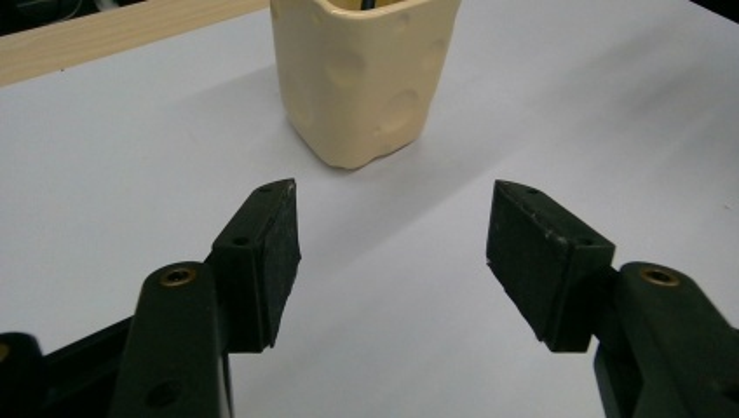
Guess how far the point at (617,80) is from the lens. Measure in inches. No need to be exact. 13 in
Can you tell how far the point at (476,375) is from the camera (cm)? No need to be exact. 19 cm
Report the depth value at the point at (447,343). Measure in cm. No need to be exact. 19 cm
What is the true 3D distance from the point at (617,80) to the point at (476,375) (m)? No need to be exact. 0.30 m
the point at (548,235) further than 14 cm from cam no
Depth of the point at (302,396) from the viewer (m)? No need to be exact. 0.17 m
